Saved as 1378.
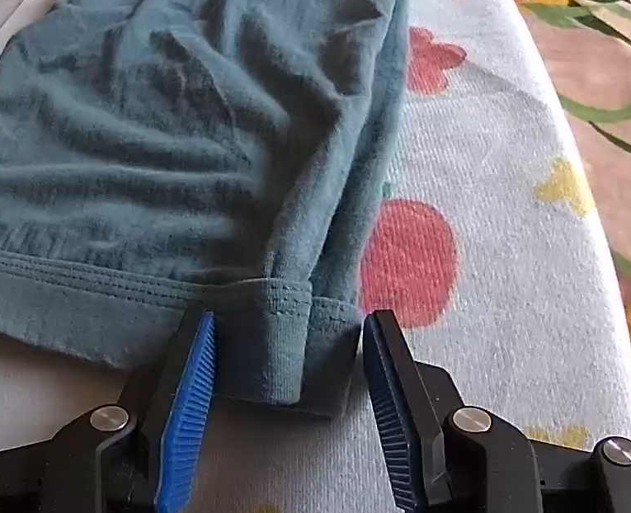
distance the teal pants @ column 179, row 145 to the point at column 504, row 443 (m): 0.147
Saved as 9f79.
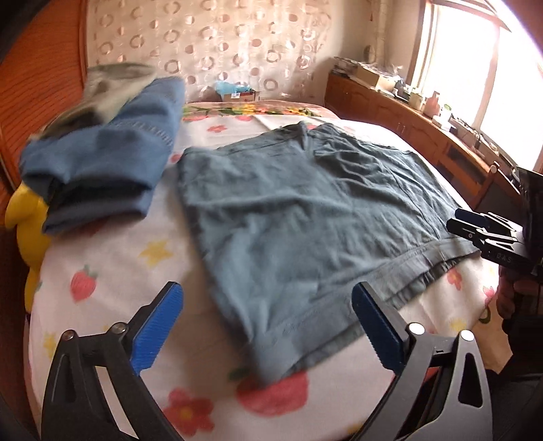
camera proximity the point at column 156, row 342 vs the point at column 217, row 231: point at column 156, row 342
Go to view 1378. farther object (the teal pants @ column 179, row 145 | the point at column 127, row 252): teal pants @ column 179, row 145
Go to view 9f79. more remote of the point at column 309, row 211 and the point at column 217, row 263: point at column 309, row 211
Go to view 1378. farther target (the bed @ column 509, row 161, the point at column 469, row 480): bed @ column 509, row 161
